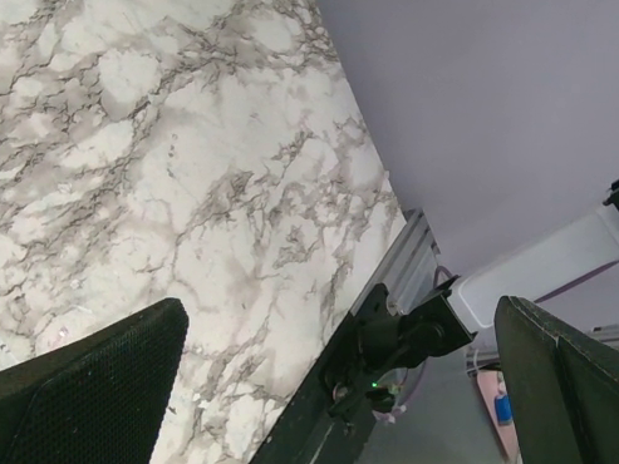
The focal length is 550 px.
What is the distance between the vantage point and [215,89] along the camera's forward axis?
0.55 m

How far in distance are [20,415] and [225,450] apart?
41.6cm

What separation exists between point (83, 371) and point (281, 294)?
0.47 m

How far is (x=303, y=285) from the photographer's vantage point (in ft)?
1.98

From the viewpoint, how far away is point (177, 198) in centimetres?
48.4

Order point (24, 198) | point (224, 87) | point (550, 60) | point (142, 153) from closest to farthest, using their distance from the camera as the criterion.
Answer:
point (24, 198) → point (142, 153) → point (224, 87) → point (550, 60)

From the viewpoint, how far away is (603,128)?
0.71m

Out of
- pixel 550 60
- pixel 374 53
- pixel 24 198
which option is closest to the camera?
pixel 24 198

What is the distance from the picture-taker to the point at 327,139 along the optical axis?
2.337 feet

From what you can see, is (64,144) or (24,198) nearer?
(24,198)

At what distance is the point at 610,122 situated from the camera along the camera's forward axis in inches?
27.70

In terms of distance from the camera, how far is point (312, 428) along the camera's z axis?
0.56 metres

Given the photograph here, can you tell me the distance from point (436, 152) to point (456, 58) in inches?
5.73

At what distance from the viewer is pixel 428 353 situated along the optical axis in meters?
0.59

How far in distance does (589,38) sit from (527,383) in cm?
69.6

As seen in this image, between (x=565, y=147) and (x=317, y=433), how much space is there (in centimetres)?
52.1

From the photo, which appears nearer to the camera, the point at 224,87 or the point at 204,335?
the point at 204,335

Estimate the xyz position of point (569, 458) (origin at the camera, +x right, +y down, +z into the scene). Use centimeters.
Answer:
(4.8, 4.2, 9.5)

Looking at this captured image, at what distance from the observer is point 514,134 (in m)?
0.77

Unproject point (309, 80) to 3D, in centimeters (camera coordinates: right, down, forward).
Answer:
(0.2, -19.5, 70.8)

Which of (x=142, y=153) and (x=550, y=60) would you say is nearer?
(x=142, y=153)

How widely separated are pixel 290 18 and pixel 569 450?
685mm

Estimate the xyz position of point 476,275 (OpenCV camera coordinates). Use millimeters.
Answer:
(178, 46, 563)
